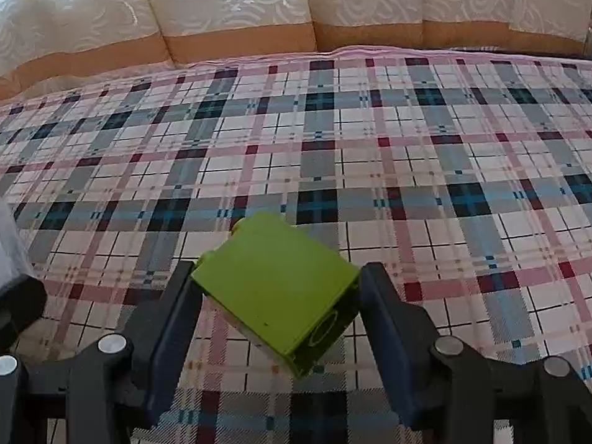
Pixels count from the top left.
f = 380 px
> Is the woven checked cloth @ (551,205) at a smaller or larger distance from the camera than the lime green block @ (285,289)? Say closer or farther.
farther
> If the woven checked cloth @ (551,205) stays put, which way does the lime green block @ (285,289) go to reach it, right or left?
right
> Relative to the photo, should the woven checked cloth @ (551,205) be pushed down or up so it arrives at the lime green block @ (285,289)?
down
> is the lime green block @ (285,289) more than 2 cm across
yes
